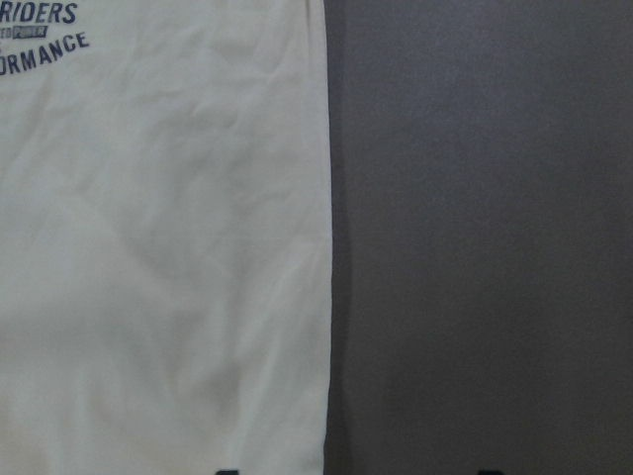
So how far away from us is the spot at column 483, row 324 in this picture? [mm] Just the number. 189
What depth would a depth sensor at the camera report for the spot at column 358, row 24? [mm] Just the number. 226
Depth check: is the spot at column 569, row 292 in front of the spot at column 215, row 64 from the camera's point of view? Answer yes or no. yes
